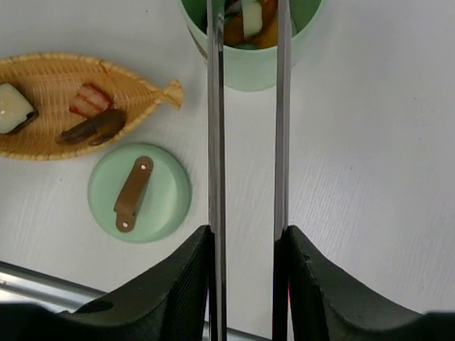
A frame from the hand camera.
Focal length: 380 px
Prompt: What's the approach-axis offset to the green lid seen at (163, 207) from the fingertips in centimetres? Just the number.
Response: 14.9

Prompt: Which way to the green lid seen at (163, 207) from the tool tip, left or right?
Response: left

